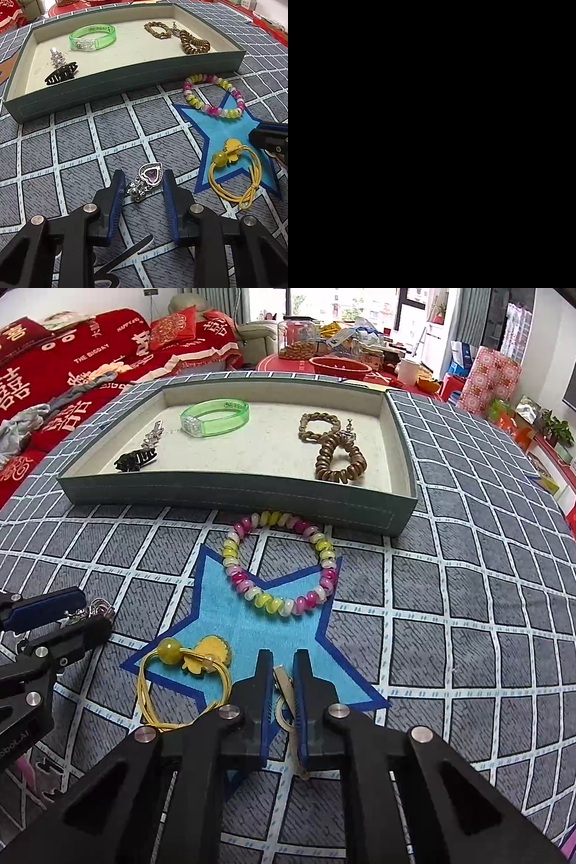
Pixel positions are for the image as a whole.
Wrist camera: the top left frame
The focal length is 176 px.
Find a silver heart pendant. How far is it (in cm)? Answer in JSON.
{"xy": [146, 181], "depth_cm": 12.4}
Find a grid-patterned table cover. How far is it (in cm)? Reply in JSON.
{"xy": [73, 151], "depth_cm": 14.1}
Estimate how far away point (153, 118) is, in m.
0.163
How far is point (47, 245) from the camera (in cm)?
5.6
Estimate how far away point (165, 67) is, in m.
0.169
